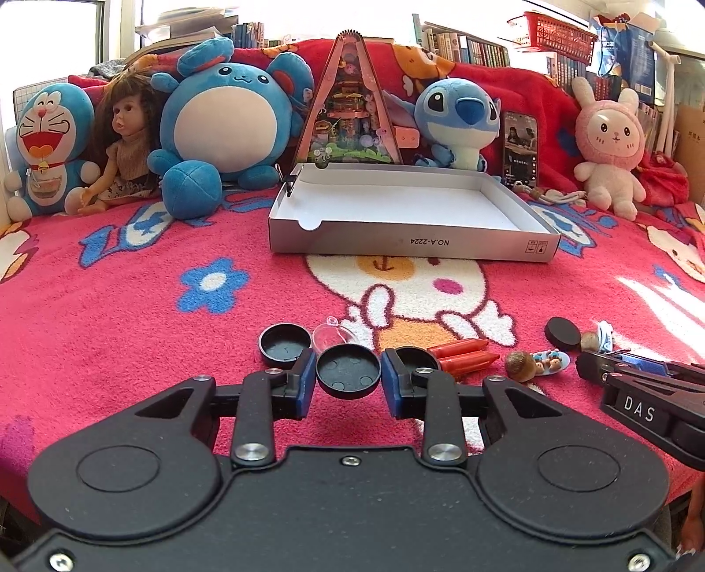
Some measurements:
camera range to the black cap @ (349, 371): 15.2cm
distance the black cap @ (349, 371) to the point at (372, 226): 16.7cm
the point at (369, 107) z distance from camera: 45.9cm
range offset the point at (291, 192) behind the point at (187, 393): 32.0cm
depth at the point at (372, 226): 29.1cm
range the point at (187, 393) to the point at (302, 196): 37.7cm
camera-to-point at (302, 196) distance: 43.3cm
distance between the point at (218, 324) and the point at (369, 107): 39.9cm
